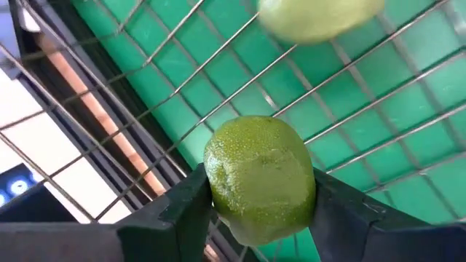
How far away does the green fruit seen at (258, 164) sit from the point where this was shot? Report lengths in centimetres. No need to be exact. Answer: About 8 cm from the camera.
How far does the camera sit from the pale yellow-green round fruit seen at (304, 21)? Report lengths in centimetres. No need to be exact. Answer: Roughly 10 cm from the viewpoint.
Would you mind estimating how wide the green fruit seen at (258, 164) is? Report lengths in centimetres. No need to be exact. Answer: My estimate is 4 cm.
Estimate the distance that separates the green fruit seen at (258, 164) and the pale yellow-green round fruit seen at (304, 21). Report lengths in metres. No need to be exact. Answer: 0.07 m
